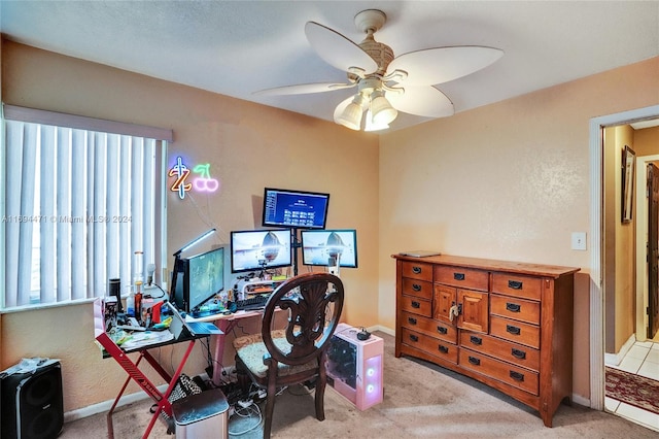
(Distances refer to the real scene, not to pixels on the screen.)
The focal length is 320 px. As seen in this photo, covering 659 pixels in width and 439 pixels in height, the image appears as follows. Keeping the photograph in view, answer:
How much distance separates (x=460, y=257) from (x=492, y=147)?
3.41ft

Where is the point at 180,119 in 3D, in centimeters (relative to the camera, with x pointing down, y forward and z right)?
(-81, 257, -120)

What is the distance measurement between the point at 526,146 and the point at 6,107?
3.66 meters

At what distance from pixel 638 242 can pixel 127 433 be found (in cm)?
499

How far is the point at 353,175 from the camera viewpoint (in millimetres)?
3697

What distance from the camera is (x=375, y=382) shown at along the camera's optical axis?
7.67 feet

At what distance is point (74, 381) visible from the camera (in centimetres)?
214

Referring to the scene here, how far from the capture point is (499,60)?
83.2 inches

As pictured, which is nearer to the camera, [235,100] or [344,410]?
[344,410]

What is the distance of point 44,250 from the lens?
207cm

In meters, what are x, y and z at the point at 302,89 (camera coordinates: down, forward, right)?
(-0.74, 1.81, -0.15)

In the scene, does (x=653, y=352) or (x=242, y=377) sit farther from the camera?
(x=653, y=352)

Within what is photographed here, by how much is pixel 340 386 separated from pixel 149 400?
1427 mm

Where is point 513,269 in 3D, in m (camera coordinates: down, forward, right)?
(0.35, 2.27, 1.31)

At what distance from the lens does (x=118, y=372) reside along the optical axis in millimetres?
2305

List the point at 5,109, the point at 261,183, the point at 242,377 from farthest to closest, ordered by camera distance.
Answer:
the point at 261,183, the point at 242,377, the point at 5,109

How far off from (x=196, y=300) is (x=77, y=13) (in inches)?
68.6

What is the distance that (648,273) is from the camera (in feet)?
11.7

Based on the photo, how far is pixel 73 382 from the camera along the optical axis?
7.03ft

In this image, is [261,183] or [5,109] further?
[261,183]

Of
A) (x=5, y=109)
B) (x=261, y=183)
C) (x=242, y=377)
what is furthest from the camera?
(x=261, y=183)

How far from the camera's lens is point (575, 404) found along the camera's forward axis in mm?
2352

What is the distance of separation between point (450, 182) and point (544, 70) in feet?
3.98
